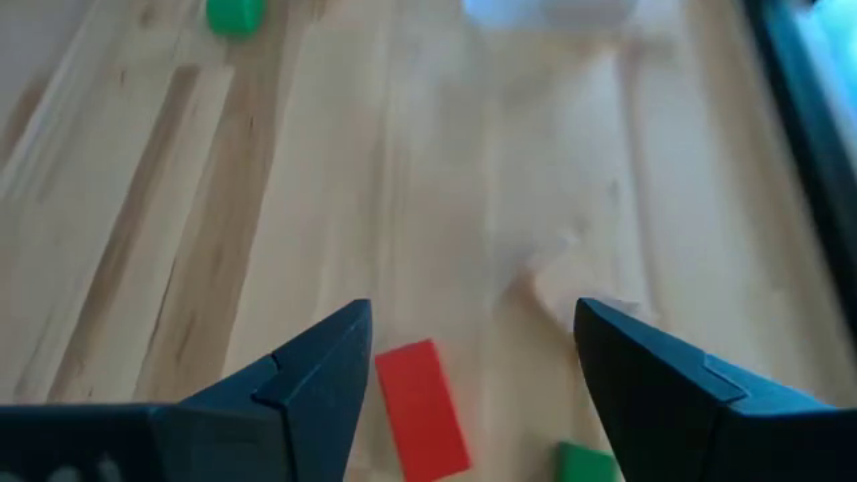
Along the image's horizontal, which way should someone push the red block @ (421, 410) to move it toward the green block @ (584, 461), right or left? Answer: Right.
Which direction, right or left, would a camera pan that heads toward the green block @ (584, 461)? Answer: Right.
